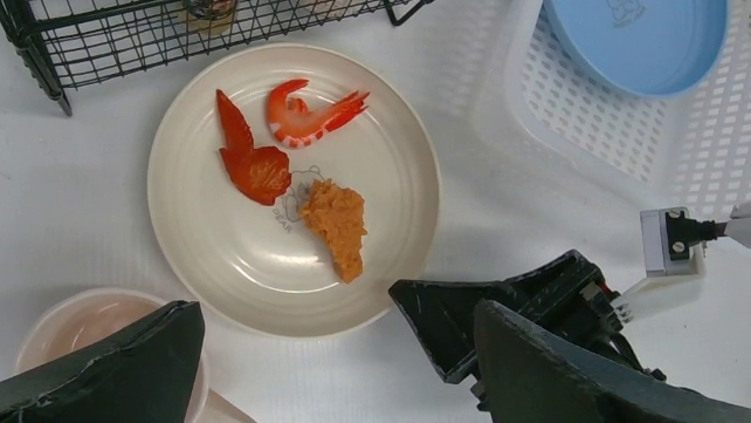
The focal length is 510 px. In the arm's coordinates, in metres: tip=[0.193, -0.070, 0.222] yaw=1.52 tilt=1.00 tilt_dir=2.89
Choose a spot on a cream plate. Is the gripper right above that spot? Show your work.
Cream plate: at (249, 261)
Spot straight below the gripper: (248, 304)
Gap right in the image ≈ 0.001 m
Gap up in the image ≈ 0.029 m
Image right, in the arm's axes = (cos(yaw), sin(yaw)) = (cos(1.52), sin(1.52)) = (0.051, 0.999)
Image up, in the arm's axes = (-sin(yaw), cos(yaw)) = (-0.999, 0.051)
Move = gap right × image right + gap up × image up = 0.001 × (0.051, 0.999) + 0.029 × (-0.999, 0.051) = (-0.029, 0.002) m
Goal = tip + move = (0.193, -0.070) + (-0.029, 0.002) = (0.164, -0.068) m
Length of the move = √((-0.029)² + 0.002²) = 0.029 m
Lined up (within 0.02 m)? 0.029 ≥ 0.02, so no
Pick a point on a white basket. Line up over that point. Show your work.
White basket: at (715, 148)
Spot straight below the gripper: (248, 304)
Gap right in the image ≈ 0.382 m
Gap up in the image ≈ 0.133 m
Image right, in the arm's axes = (cos(yaw), sin(yaw)) = (cos(1.52), sin(1.52)) = (0.051, 0.999)
Image up, in the arm's axes = (-sin(yaw), cos(yaw)) = (-0.999, 0.051)
Move = gap right × image right + gap up × image up = 0.382 × (0.051, 0.999) + 0.133 × (-0.999, 0.051) = (-0.113, 0.388) m
Goal = tip + move = (0.193, -0.070) + (-0.113, 0.388) = (0.080, 0.318) m
Length of the move = √((-0.113)² + 0.388²) = 0.404 m
Lined up before the move (within 0.02 m)? 0.404 ≥ 0.02, so no
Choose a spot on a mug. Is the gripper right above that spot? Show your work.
Mug: at (219, 420)
Spot straight below the gripper: (248, 304)
Gap right in the image ≈ -0.021 m
Gap up in the image ≈ -0.066 m
Image right, in the arm's axes = (cos(yaw), sin(yaw)) = (cos(1.52), sin(1.52)) = (0.051, 0.999)
Image up, in the arm's axes = (-sin(yaw), cos(yaw)) = (-0.999, 0.051)
Move = gap right × image right + gap up × image up = -0.021 × (0.051, 0.999) + (-0.066) × (-0.999, 0.051) = (0.065, -0.024) m
Goal = tip + move = (0.193, -0.070) + (0.065, -0.024) = (0.258, -0.094) m
Length of the move = √(0.065² + (-0.024)²) = 0.069 m
Lined up (within 0.02 m)? 0.069 ≥ 0.02, so no
